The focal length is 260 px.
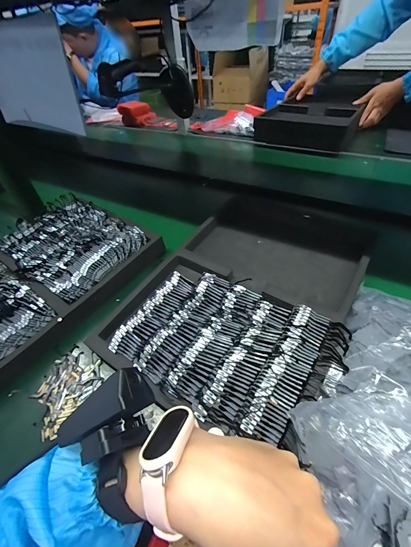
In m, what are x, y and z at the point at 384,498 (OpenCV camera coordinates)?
(0.167, 0.211, 0.243)

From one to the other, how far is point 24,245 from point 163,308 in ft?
1.12

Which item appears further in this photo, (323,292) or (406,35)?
(406,35)

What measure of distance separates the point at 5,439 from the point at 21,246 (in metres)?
0.35

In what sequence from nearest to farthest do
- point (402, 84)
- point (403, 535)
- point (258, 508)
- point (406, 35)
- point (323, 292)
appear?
point (258, 508), point (403, 535), point (323, 292), point (402, 84), point (406, 35)

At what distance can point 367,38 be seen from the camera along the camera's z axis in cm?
99.2

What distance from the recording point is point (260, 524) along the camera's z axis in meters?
0.14

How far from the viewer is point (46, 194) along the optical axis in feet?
2.09

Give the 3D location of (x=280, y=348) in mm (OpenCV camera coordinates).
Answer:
(94, 94, 323)

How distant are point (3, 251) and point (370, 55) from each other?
9.363 feet

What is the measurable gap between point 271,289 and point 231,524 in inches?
11.95

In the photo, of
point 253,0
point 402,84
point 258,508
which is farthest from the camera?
point 402,84

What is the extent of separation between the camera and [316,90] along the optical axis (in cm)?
107.5

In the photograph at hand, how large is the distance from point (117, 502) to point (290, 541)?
100 mm

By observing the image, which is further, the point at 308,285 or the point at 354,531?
the point at 308,285

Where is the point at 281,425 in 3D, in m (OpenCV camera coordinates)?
(0.081, 0.161, 0.275)

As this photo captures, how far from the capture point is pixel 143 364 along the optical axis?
0.34 metres

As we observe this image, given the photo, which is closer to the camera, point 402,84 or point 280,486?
point 280,486

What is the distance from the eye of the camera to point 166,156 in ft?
3.69

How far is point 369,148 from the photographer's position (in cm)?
83.4

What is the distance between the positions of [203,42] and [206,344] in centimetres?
94.6

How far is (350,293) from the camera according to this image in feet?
1.25

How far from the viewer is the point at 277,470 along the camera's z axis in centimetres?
15.7
